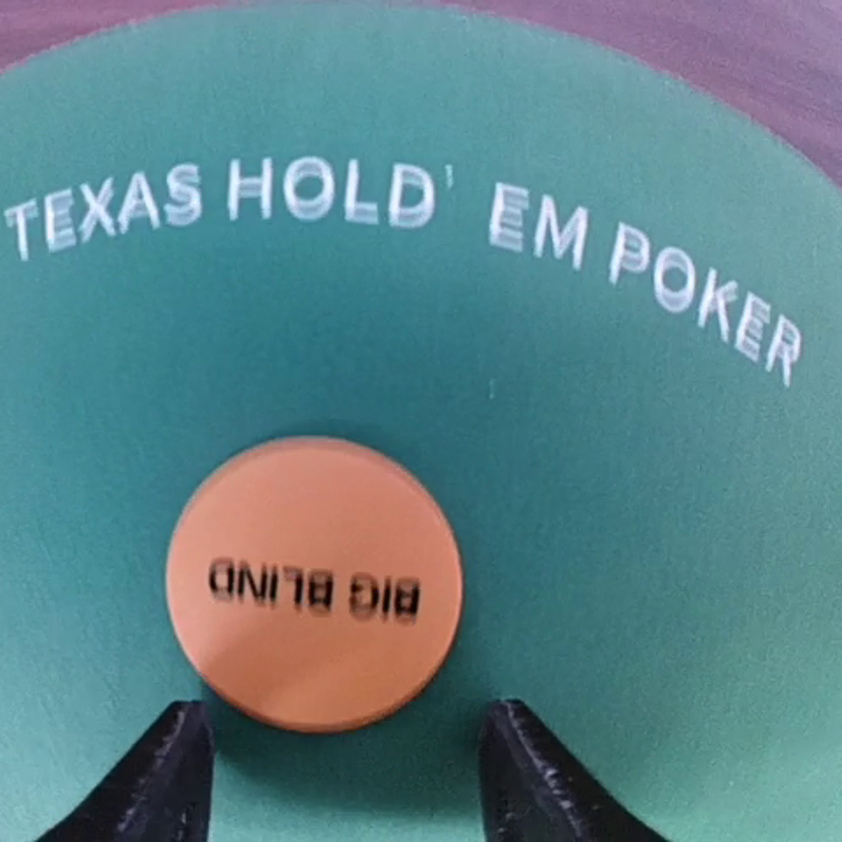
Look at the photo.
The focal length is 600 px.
The orange disc is roughly 49mm across.
By my estimate, the orange disc is 95mm from the camera.
